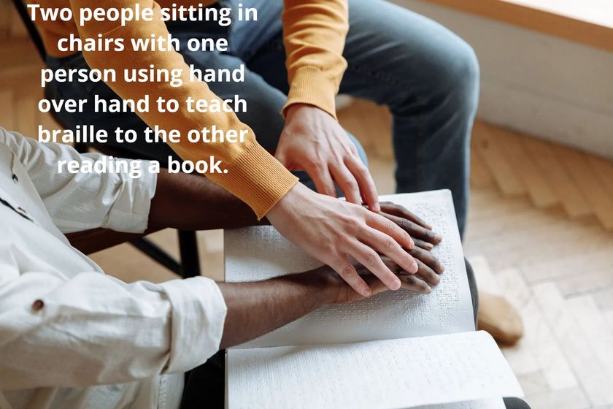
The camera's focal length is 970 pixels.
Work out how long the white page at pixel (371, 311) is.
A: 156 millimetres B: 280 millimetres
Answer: B: 280 millimetres
